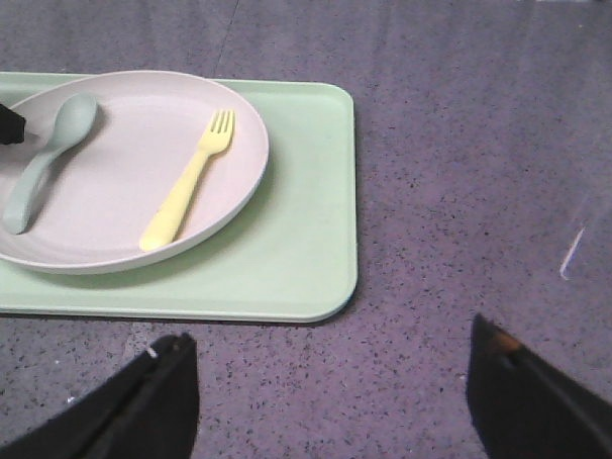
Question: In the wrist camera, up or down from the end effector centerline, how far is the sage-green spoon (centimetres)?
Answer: Up by 1.5 cm

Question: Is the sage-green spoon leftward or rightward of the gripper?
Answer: Left

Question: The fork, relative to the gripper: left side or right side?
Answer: Left

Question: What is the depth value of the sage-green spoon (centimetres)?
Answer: About 42.4 cm

